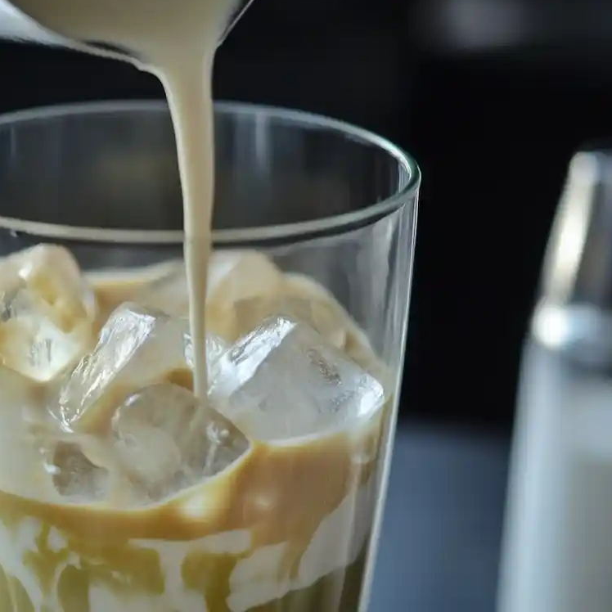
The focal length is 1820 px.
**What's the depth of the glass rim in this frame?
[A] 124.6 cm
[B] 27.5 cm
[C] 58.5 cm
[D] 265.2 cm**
B

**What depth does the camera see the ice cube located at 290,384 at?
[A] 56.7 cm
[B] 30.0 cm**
B

